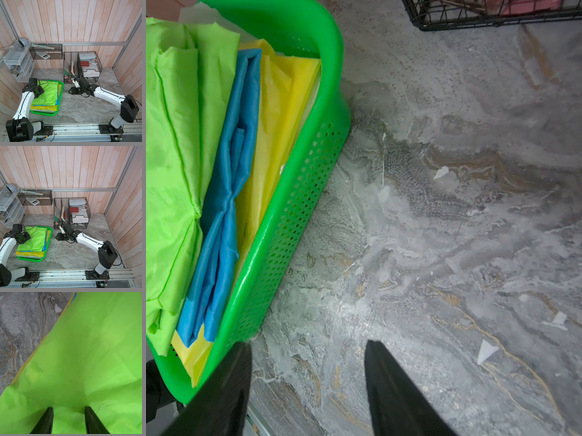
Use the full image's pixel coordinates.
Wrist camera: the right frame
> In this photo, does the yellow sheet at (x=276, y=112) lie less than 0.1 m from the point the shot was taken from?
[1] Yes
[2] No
[2] No
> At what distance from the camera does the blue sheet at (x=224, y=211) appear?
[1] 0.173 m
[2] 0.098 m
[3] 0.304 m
[1] 0.173 m
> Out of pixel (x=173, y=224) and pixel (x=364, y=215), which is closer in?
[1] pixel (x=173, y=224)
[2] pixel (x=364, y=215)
[1] pixel (x=173, y=224)
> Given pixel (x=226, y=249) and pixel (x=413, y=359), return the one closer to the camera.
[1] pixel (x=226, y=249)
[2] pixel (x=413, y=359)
[1] pixel (x=226, y=249)
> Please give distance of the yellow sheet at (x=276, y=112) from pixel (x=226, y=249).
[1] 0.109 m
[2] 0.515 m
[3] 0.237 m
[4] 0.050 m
[1] 0.109 m
